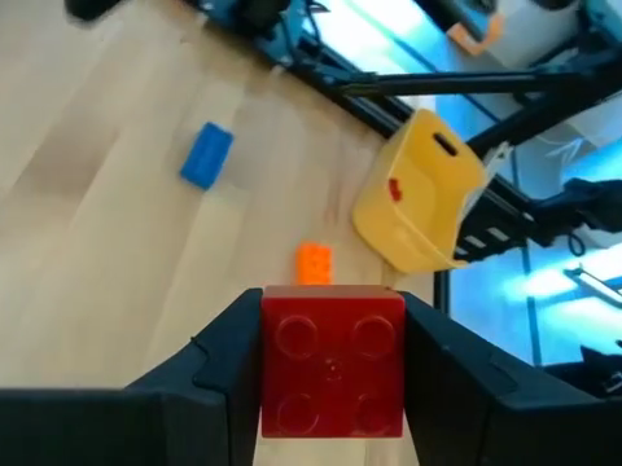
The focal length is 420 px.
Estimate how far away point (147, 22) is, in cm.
45.5
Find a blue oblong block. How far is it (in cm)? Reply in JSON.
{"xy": [214, 141], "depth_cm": 42.2}
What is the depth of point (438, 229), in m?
0.583
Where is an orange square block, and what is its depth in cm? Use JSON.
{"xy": [314, 253], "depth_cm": 44.4}
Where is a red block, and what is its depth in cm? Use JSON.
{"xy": [332, 325], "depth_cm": 9.2}
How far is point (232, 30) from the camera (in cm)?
50.6
